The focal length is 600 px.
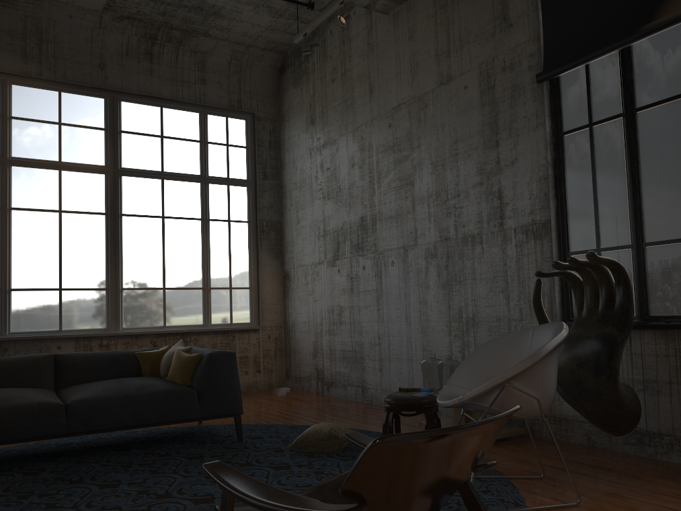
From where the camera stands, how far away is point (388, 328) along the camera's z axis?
7053 mm

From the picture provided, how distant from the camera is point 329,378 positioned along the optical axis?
8199 millimetres

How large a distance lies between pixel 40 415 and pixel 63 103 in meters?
5.05

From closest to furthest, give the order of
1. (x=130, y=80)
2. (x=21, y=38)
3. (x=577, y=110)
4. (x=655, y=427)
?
(x=655, y=427), (x=577, y=110), (x=21, y=38), (x=130, y=80)

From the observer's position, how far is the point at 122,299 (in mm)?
8215

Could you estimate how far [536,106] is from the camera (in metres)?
5.30

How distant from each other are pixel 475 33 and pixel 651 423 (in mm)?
3913

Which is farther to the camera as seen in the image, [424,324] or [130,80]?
[130,80]

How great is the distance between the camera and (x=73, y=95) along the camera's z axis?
8181 mm

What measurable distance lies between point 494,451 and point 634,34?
10.8 feet

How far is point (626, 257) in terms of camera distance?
15.2ft

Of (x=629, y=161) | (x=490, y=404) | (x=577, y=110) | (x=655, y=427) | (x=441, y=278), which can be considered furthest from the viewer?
(x=441, y=278)

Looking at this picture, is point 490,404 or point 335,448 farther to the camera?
point 335,448

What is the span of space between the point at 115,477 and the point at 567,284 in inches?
153

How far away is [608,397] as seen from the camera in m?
3.95

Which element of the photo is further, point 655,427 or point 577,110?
point 577,110

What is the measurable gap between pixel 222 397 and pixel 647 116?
13.6ft

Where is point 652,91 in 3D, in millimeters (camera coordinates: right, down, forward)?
(2340, -1226, 4510)

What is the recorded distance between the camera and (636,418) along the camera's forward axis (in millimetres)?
3986

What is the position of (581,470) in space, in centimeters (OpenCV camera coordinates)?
(165, 147, 402)

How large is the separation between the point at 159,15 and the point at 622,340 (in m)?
7.20

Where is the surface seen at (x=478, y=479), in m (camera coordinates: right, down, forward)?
(0.91, 1.48, 3.89)

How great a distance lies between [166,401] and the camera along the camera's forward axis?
5017 mm
